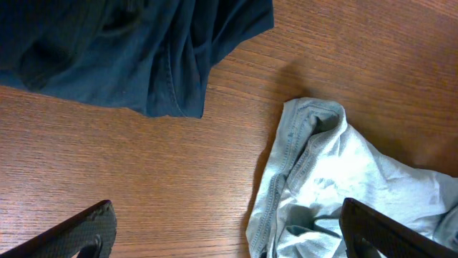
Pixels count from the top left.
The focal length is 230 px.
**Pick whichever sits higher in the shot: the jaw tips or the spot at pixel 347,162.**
the spot at pixel 347,162

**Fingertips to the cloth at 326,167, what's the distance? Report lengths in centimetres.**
12cm

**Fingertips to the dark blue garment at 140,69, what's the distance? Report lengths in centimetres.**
9cm

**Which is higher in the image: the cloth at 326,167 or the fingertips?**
the cloth at 326,167

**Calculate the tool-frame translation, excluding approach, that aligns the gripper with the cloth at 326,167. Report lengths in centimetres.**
8cm to the right, 4cm down

